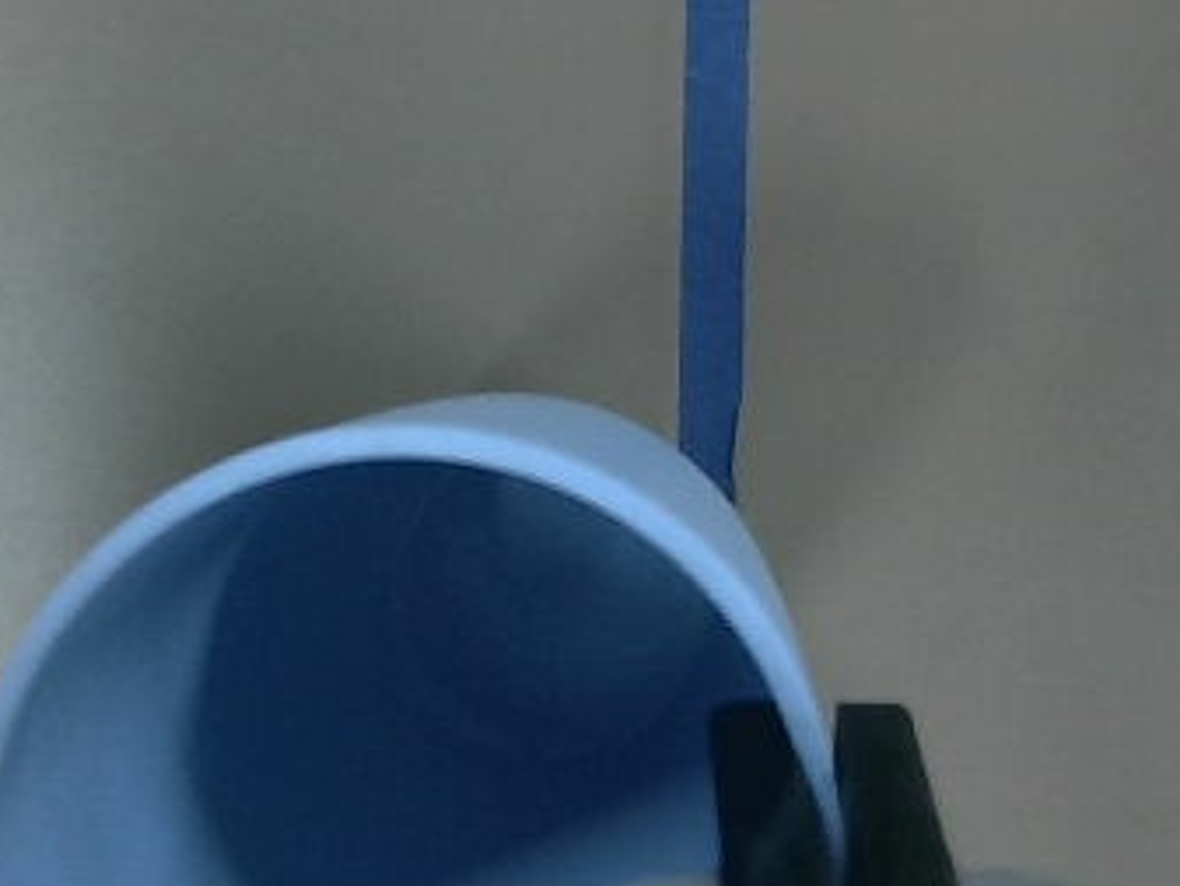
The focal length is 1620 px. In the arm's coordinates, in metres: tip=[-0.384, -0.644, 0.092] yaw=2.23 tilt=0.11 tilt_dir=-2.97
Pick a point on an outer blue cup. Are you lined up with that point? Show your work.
Outer blue cup: pixel (376, 691)
Where the gripper would land: (810, 804)
Offset right in the image ≈ -0.052 m
Offset up in the image ≈ -0.009 m, after correcting for the viewing angle (in raw pixels, the point is above the landing spot)
Image right, in the arm's axes = (cos(yaw), sin(yaw)) = (cos(2.23), sin(2.23)) = (-0.612, 0.790)
Image up, in the arm's axes = (-sin(yaw), cos(yaw)) = (-0.790, -0.612)
Move = offset right × image right + offset up × image up = -0.052 × (-0.612, 0.790) + (-0.009) × (-0.790, -0.612) = (0.039, -0.036) m
Target = tip + move = (-0.384, -0.644) + (0.039, -0.036) = (-0.345, -0.680) m
Length of the move = √(0.039² + (-0.036)²) = 0.053 m
Lined up (within 0.02 m)? 0.053 ≥ 0.02, so no
